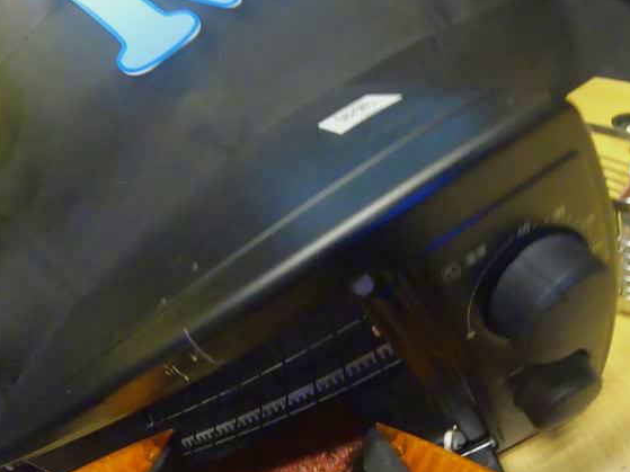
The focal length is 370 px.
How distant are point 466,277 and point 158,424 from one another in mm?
266

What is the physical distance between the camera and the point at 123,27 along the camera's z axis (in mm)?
321

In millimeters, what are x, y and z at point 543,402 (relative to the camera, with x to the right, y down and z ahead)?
(84, 61, 96)

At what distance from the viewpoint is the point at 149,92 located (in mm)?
360

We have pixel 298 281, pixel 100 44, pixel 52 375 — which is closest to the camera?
pixel 298 281

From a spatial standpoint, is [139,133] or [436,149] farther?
[139,133]

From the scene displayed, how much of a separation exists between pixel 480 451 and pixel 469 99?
0.550 ft

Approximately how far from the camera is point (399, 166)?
79 mm

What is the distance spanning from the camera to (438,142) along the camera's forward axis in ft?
0.256

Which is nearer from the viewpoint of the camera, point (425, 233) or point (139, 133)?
point (425, 233)

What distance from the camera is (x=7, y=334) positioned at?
388mm

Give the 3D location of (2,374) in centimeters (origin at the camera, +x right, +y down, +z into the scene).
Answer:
(-50.8, 24.0, 38.2)

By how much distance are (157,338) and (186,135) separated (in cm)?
36.4

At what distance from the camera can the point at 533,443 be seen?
0.141m

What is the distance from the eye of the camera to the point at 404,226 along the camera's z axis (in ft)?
0.233

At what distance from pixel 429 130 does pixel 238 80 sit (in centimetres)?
34.7

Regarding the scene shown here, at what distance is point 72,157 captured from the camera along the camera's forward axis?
369 millimetres

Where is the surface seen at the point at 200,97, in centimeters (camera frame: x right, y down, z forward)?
(-12.4, -18.4, 37.2)

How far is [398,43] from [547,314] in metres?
0.407

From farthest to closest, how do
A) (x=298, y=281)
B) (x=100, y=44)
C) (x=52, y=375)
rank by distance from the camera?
(x=100, y=44), (x=52, y=375), (x=298, y=281)

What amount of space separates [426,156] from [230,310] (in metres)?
0.057

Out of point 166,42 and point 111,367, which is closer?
point 111,367

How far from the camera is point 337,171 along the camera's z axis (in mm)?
101
